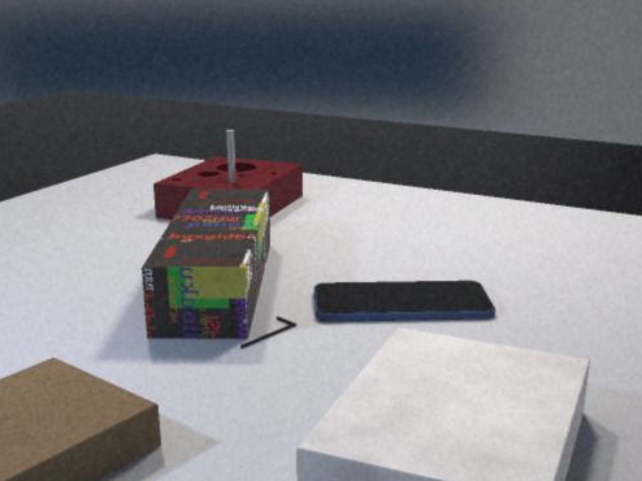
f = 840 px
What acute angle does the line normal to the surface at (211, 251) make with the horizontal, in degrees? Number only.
90
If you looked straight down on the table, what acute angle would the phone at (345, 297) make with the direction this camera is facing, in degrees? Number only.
88
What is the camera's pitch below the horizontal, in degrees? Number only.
18
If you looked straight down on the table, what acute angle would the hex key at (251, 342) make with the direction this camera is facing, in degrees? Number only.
44
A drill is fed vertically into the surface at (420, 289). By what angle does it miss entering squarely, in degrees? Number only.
0
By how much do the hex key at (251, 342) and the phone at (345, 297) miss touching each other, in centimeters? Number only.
2.1
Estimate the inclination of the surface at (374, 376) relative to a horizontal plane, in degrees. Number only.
0
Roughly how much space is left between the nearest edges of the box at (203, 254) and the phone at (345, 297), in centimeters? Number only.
5.2
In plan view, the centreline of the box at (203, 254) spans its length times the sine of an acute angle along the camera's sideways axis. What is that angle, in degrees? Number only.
1
